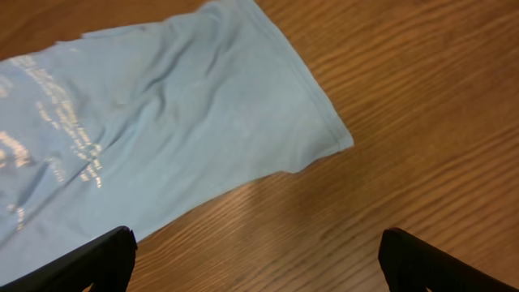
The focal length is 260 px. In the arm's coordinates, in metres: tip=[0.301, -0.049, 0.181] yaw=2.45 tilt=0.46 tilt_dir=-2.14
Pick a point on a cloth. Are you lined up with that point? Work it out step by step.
Cloth: at (160, 110)
Where the gripper would land: (268, 181)
Offset right in the picture ≈ -0.121 m
Offset up in the picture ≈ 0.077 m
Picture right, in the arm's axes = (cos(yaw), sin(yaw)) = (cos(2.45), sin(2.45)) = (-0.770, 0.638)
Picture up, in the arm's axes = (-sin(yaw), cos(yaw)) = (-0.638, -0.770)
Move = offset right × picture right + offset up × picture up = -0.121 × (-0.770, 0.638) + 0.077 × (-0.638, -0.770) = (0.044, -0.136) m
New position = tip + move = (0.301, -0.049) + (0.044, -0.136) = (0.345, -0.185) m
Distance to move = √(0.044² + (-0.136)²) = 0.143 m
Lined up (within 0.02 m)? 0.143 ≥ 0.02, so no
